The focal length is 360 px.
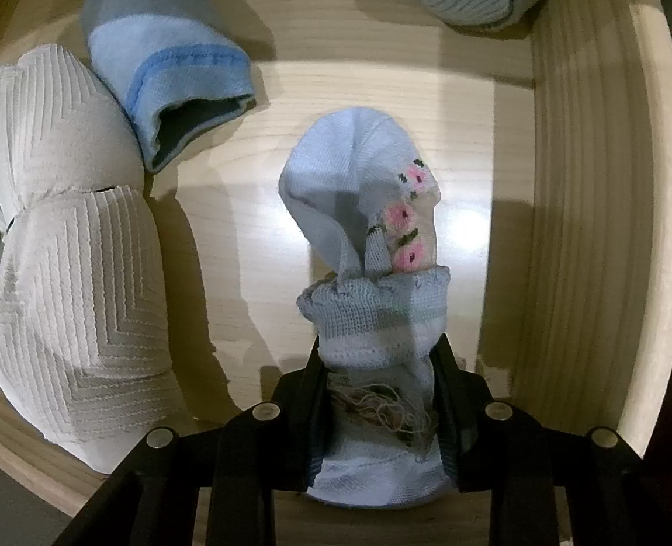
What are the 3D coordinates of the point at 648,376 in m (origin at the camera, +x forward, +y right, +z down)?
(0.061, 0.075, 0.028)

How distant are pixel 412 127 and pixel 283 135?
0.180ft

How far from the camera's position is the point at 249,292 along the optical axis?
154mm

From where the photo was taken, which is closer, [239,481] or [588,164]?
[239,481]

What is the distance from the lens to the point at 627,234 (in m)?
0.073

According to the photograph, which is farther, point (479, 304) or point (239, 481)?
point (479, 304)

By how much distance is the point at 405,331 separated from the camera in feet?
0.314

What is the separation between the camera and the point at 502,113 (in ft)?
0.443

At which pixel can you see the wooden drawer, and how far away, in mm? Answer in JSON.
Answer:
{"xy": [581, 205], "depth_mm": 98}

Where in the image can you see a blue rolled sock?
[165, 54]

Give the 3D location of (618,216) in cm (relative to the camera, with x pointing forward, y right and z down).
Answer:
(7.7, 7.8, -1.5)

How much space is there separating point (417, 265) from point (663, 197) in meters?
0.070

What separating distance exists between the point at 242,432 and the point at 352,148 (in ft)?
0.320

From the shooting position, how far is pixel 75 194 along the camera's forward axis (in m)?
0.094

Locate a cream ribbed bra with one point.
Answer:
(66,216)

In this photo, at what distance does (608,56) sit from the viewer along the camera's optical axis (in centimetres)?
7.0

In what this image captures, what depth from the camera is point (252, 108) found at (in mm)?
144

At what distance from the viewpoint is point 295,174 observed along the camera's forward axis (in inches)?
4.91

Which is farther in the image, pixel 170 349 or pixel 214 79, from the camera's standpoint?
pixel 170 349

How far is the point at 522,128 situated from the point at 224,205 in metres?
0.136
